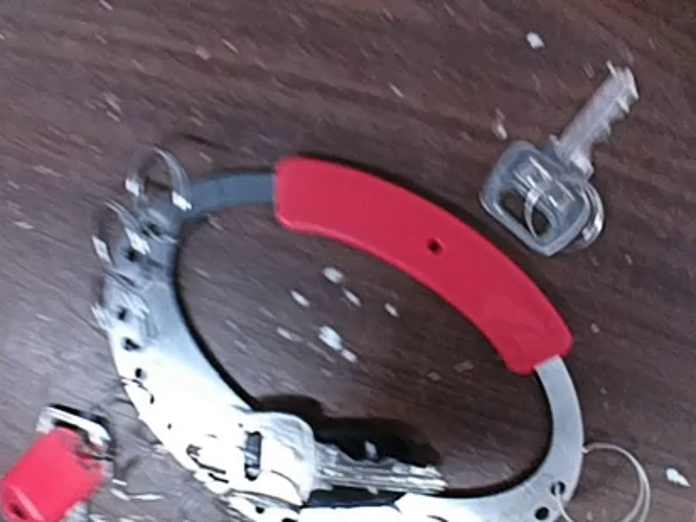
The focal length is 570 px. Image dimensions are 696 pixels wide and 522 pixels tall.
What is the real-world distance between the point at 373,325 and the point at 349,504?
0.05 meters

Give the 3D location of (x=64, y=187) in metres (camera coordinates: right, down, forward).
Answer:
(-0.078, -0.020, 0.144)

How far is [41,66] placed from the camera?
144 millimetres

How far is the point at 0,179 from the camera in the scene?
0.479 ft

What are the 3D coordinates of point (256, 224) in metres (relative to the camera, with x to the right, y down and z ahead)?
(-0.022, -0.009, 0.140)

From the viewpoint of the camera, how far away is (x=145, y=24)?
14.1 centimetres

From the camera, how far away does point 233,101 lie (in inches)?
5.48

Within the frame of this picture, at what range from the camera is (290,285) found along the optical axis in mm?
140

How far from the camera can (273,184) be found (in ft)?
0.46

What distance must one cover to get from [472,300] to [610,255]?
3.7 cm

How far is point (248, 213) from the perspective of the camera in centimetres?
14.0

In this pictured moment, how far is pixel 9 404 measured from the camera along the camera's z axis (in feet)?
0.49

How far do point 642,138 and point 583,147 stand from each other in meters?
0.02

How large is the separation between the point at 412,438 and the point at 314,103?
0.09 meters

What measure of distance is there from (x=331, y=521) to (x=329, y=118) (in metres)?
0.10

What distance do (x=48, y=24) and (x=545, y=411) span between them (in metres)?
0.18

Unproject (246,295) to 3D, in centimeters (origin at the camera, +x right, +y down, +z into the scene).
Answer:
(-2.5, 0.9, 14.1)

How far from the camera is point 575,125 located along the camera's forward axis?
0.434 feet
